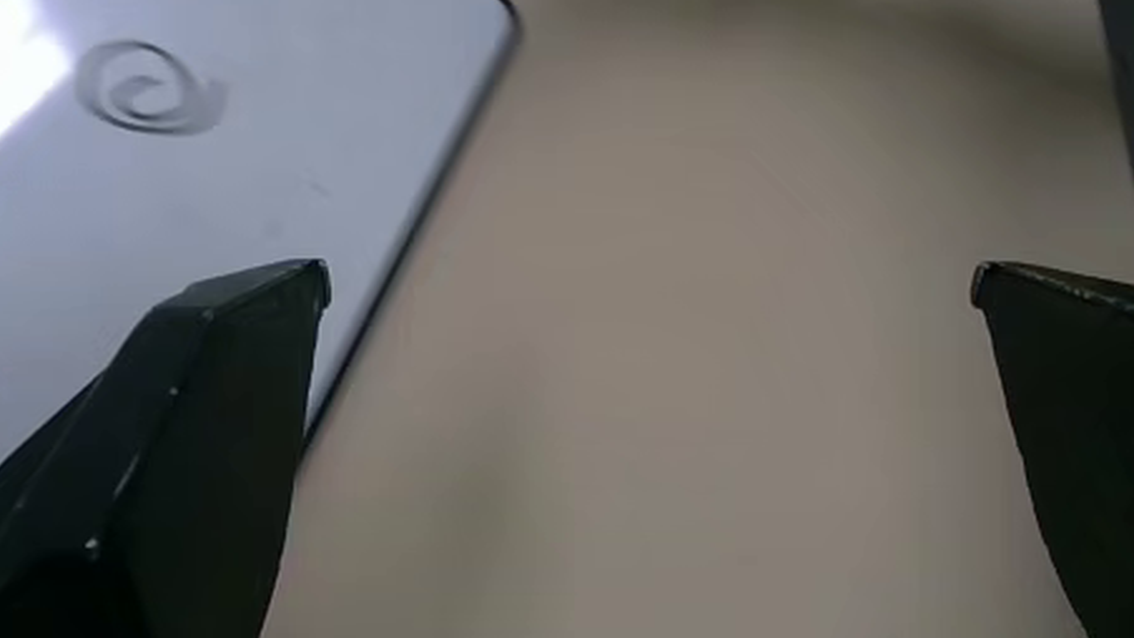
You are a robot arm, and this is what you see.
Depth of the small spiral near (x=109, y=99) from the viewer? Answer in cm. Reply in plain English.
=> About 21.9 centimeters.
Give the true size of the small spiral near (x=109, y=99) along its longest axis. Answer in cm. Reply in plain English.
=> It measures roughly 3.1 centimeters.
